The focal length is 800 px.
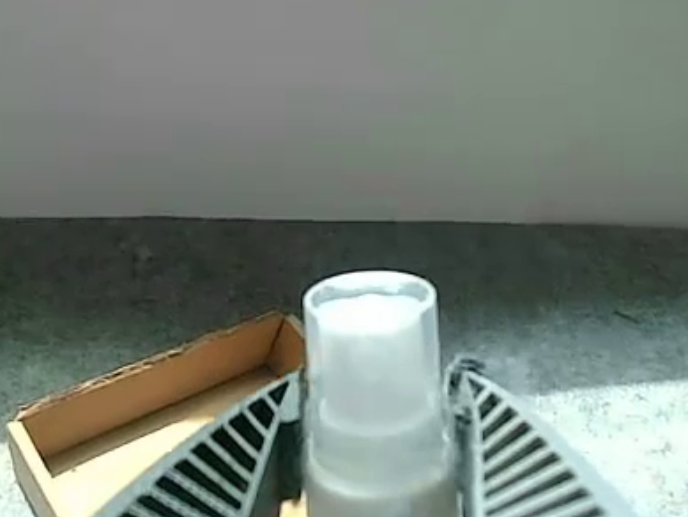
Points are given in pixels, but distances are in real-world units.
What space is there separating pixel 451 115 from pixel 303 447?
16.90 inches

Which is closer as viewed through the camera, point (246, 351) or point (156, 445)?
point (156, 445)

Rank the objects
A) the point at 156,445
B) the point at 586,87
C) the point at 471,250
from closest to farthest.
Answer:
the point at 156,445, the point at 586,87, the point at 471,250

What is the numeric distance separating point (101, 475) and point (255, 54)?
0.784ft

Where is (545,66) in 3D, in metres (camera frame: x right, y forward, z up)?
(0.130, 0.522, 0.124)

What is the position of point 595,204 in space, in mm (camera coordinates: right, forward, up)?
(199, 638, 43)

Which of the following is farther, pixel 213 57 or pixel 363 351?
pixel 213 57

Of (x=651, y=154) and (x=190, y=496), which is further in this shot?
(x=651, y=154)

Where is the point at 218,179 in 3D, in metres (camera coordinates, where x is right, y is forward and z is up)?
(-0.080, 0.507, 0.050)

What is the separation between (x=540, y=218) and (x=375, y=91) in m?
0.20

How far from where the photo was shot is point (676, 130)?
60.2 centimetres

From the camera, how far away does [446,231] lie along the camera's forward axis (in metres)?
0.60

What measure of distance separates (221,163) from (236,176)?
1.4 centimetres

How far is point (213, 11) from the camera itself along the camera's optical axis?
0.43 m

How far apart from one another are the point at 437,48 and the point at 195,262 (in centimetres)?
19.8

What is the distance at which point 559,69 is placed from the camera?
1.727 ft

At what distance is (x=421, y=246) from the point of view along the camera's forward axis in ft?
1.88

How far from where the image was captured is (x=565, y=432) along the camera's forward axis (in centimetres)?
48.3

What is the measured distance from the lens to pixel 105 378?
1.224ft

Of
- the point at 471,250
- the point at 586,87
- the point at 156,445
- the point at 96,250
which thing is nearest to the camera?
the point at 156,445

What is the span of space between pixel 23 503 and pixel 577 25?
414 mm

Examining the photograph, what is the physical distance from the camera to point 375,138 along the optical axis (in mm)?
523

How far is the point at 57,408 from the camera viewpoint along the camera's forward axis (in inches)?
14.14
